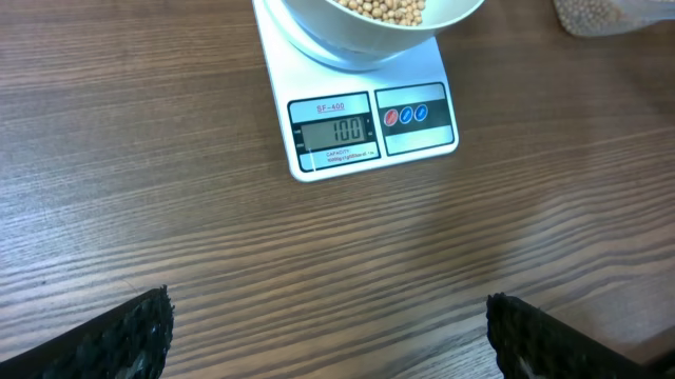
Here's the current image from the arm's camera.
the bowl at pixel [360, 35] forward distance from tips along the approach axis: 6 inches
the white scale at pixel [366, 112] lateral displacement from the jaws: 1 inch right
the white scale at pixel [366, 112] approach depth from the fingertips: 8 inches
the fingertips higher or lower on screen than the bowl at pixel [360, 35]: Lower
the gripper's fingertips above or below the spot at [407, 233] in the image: Below
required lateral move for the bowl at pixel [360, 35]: Right
